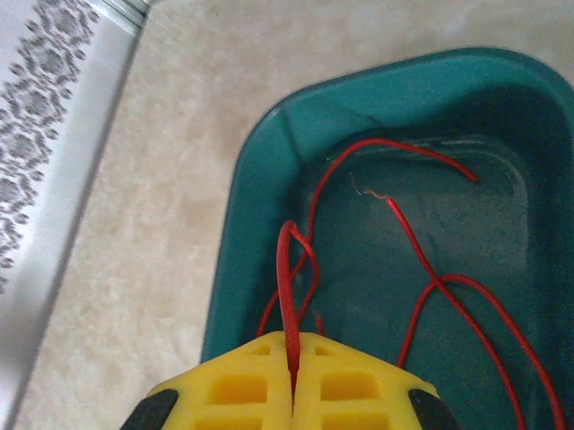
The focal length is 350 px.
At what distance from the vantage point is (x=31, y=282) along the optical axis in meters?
0.477

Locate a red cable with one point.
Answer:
(287,260)

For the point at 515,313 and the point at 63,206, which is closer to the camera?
the point at 515,313

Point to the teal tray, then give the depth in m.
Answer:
[236,233], 0.204 m

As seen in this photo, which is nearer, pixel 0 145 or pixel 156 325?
pixel 156 325

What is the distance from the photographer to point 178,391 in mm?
63

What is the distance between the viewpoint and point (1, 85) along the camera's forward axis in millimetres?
424

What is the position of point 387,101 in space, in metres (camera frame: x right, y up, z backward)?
(0.053, 0.062, -0.186)

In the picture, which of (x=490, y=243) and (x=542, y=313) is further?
(x=490, y=243)

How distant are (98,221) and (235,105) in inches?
9.12

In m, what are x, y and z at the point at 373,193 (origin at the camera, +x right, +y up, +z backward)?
(0.055, 0.016, -0.223)

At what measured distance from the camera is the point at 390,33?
9.83 inches

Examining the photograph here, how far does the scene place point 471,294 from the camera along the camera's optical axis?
18.0cm

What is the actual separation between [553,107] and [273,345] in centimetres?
13.1

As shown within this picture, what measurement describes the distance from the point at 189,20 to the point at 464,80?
1.212 feet

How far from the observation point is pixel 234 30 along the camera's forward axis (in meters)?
0.358

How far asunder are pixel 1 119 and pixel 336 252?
455 mm

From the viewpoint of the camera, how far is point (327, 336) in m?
0.219

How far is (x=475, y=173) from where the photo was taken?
191 mm
